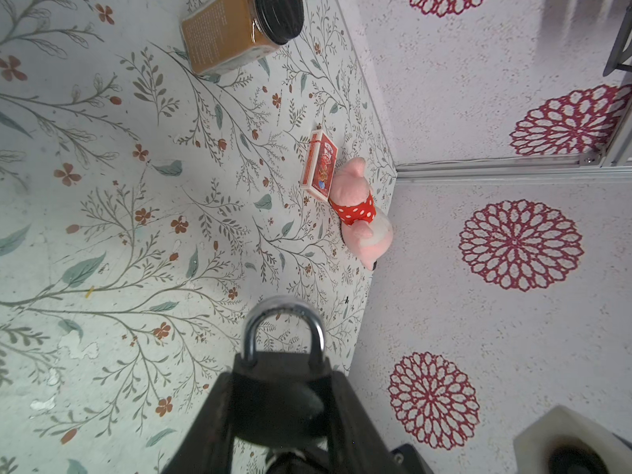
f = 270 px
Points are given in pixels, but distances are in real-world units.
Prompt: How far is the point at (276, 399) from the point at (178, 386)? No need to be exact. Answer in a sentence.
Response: From the point at (276, 399) to the point at (178, 386) it is 24 centimetres.

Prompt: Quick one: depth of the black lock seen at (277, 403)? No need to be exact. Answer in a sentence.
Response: The distance between the camera and the black lock seen at (277, 403) comes out to 8 centimetres.

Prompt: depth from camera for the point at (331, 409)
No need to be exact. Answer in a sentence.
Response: From the viewpoint of this photo, the point at (331, 409) is 8 centimetres away.

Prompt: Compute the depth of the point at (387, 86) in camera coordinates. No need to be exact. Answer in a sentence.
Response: The point at (387, 86) lies at roughly 62 centimetres from the camera.

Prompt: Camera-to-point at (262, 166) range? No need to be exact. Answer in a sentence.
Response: The distance from the camera to the point at (262, 166) is 33 centimetres.

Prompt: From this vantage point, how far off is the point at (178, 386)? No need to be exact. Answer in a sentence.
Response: The camera is separated from the point at (178, 386) by 26 centimetres.

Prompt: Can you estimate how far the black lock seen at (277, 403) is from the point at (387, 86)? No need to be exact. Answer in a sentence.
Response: From the point at (387, 86) to the black lock seen at (277, 403) it is 67 centimetres.

